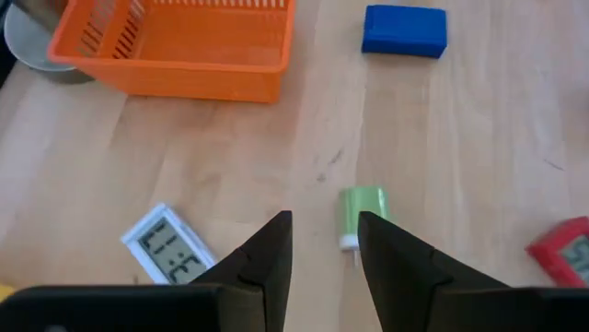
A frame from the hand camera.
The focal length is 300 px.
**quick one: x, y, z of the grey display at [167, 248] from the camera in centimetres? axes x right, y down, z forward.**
[-8.3, 5.0, 18.9]

